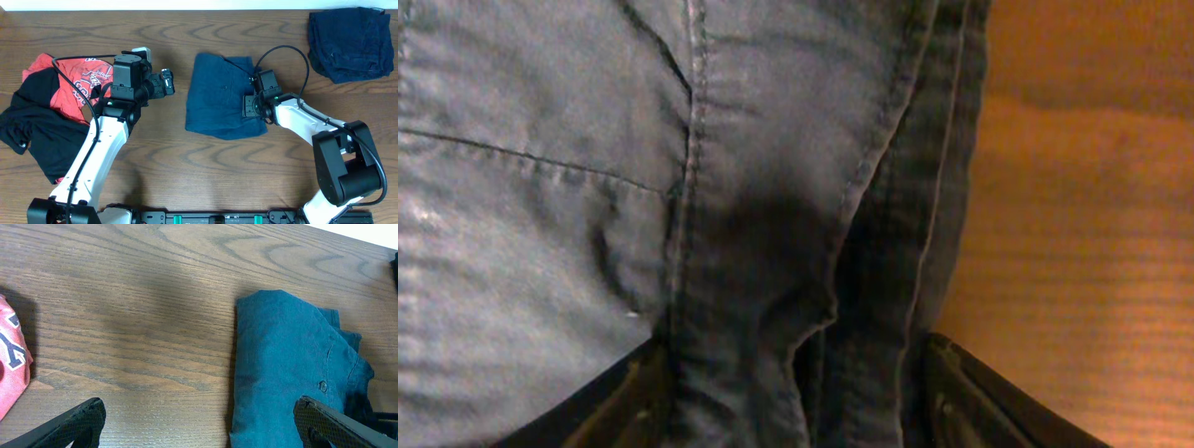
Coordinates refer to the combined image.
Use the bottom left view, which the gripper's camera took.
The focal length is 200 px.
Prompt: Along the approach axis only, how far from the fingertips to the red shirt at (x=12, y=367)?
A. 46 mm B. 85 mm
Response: B. 85 mm

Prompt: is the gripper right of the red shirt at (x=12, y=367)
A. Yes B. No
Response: A. Yes

